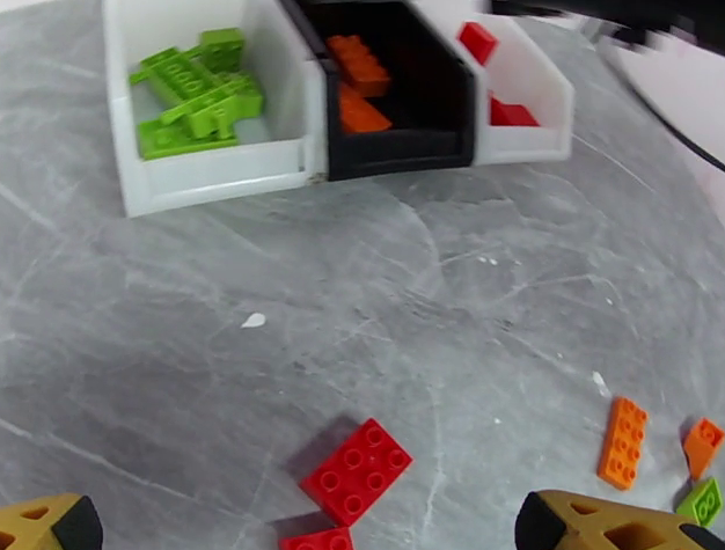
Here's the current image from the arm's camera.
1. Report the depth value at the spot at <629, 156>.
51.2 cm.
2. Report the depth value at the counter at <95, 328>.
23.0 cm.
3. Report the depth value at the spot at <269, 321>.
26.6 cm.
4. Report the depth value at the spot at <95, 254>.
25.0 cm.
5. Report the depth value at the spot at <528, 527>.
8.8 cm.
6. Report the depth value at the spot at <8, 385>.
19.7 cm.
